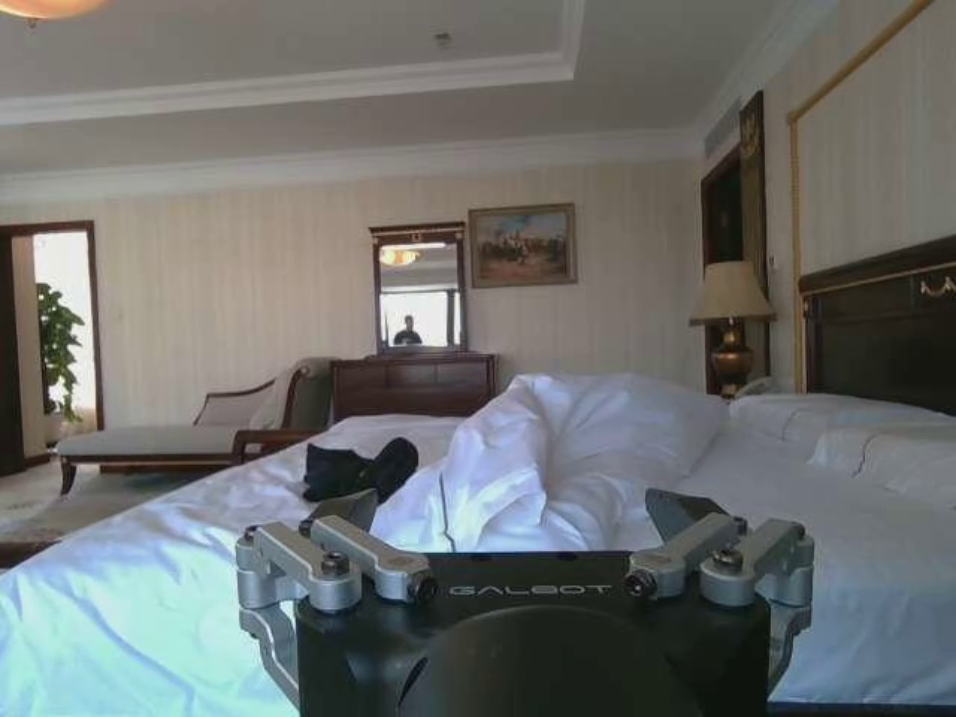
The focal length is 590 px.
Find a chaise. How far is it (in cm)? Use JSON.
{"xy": [290, 402], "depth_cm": 390.4}
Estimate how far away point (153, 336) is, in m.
4.767
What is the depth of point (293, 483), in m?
1.275
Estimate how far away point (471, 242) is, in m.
4.494
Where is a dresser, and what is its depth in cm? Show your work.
Position in the image: (426, 384)
Edge pixels: (334, 388), (495, 382)
Apparent size = sqrt((495 - 334)**2 + (388 - 382)**2) = 161 px
Real size ~ 113.4 cm
Depth = focal length * real size / apparent size = 590 * 113.4 / 161 = 415.6 cm
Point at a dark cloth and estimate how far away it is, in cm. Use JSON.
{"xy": [336, 471], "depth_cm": 119.2}
